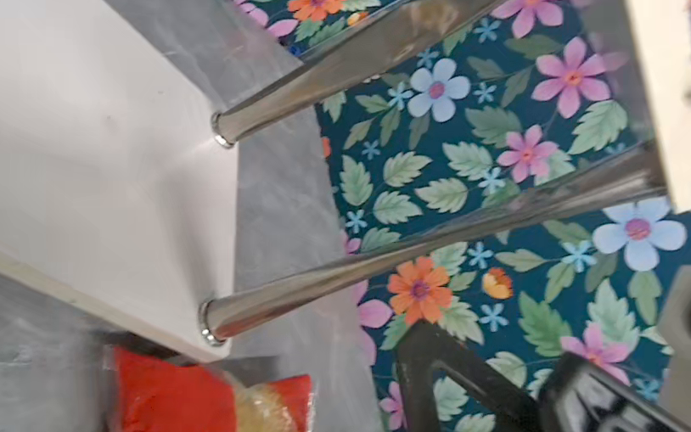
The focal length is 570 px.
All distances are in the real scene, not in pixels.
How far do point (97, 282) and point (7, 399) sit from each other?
80mm

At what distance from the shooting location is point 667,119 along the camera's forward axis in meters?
0.220

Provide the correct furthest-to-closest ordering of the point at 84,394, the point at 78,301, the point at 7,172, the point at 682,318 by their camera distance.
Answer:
the point at 84,394
the point at 78,301
the point at 7,172
the point at 682,318

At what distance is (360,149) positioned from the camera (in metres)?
0.873

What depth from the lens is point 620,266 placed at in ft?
2.281

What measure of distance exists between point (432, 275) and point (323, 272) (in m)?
0.478

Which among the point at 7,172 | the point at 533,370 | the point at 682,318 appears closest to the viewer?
the point at 682,318

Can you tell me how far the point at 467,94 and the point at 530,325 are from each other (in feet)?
0.982

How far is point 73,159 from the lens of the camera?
31.1 centimetres

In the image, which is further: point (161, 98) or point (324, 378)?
point (324, 378)

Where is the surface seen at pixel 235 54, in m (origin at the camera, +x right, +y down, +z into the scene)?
(-0.137, -0.183, 0.669)

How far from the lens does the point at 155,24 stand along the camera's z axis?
53.5cm

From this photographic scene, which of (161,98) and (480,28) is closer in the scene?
(161,98)

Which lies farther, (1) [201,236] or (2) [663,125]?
(1) [201,236]

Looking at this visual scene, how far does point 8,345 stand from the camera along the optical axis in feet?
1.026

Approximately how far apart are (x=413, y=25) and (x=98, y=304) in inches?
10.50

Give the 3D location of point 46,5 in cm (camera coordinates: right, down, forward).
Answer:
(-18.5, -12.1, 32.5)

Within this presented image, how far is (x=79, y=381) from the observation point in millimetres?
349

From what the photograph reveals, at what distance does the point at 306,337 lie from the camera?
0.614 m

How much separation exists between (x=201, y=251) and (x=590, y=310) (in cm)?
49.9

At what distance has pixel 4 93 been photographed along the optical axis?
0.281 m

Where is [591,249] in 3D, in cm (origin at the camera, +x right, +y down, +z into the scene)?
(28.5, 3.5, 71.1)

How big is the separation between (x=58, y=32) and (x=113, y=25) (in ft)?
0.180
